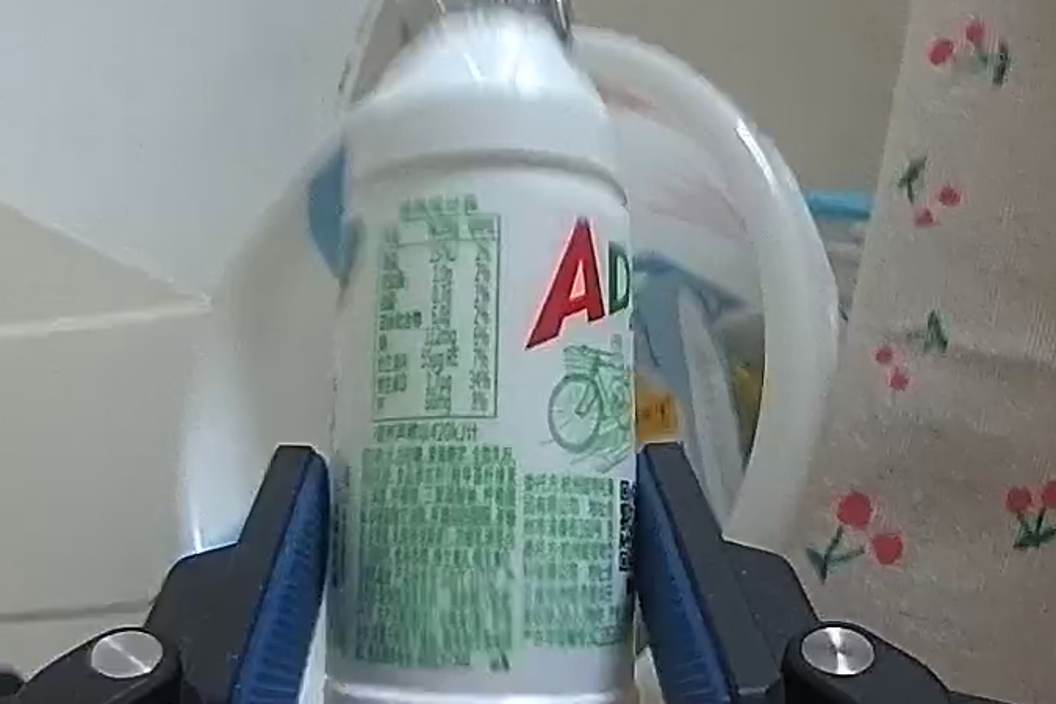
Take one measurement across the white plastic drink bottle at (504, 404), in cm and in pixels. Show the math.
Real size ≈ 3.4 cm
Endpoints: (337, 404), (631, 404)
Size in pixels = 631 - 337 = 294 px
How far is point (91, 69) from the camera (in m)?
0.481
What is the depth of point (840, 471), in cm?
15.1
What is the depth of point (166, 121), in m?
0.523
